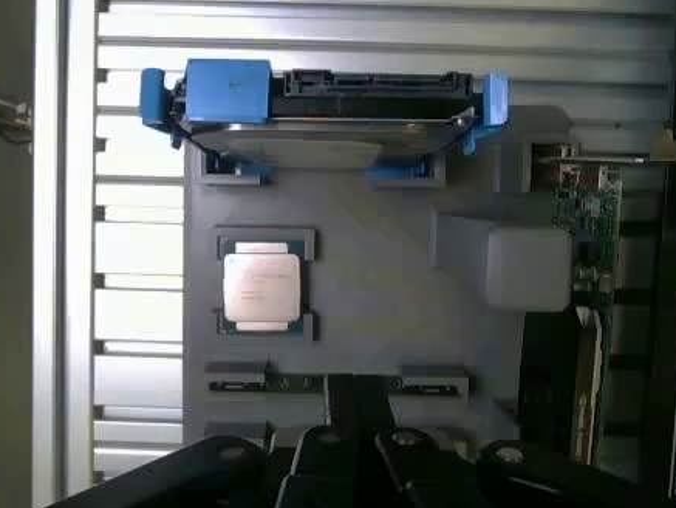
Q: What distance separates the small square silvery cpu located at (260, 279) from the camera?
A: By my estimate, the small square silvery cpu located at (260, 279) is 33.4 cm from the camera.
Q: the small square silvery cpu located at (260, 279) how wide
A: The width across the small square silvery cpu located at (260, 279) works out to 4.2 cm.
